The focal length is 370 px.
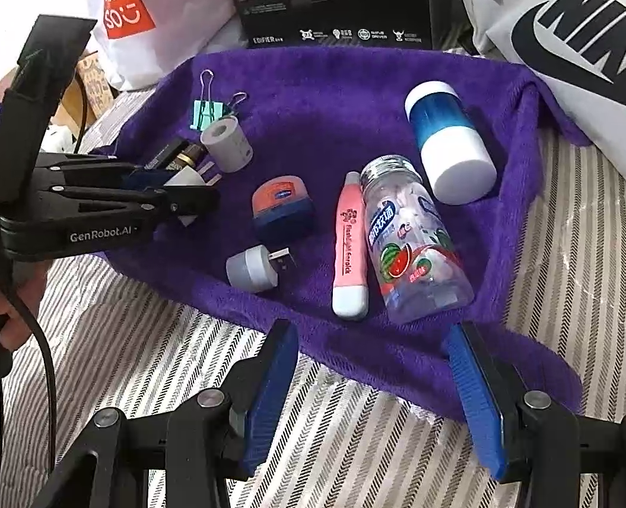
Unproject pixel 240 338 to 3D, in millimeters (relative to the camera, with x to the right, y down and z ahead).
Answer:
(-40, 45, 191)

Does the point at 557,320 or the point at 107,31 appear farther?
the point at 107,31

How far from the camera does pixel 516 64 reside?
0.616 ft

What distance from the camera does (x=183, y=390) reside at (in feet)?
0.613

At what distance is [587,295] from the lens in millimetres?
143

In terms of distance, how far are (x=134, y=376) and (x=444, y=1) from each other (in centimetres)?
37.2

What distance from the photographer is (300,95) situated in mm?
282

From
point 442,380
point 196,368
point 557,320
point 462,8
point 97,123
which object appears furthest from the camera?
point 97,123

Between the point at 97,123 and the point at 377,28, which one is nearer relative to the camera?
the point at 377,28

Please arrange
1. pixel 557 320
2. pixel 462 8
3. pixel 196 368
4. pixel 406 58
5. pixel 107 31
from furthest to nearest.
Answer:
pixel 107 31 → pixel 462 8 → pixel 406 58 → pixel 196 368 → pixel 557 320

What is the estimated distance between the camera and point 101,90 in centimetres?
68.1

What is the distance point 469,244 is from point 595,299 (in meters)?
0.074

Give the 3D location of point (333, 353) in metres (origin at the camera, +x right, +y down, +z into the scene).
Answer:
(0.008, 0.040, 0.142)

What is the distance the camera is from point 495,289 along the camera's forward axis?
0.128 metres

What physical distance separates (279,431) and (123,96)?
19.21 inches

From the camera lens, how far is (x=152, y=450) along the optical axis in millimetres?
70

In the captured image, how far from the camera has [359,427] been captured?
0.493 feet

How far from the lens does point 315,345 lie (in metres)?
0.146

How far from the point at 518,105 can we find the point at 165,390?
0.890 feet

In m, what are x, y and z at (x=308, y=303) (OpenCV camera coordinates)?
(-0.002, 0.025, 0.184)

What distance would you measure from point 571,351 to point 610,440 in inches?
3.76

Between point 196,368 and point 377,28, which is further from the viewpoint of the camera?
point 377,28

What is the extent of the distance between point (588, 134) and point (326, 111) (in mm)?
188
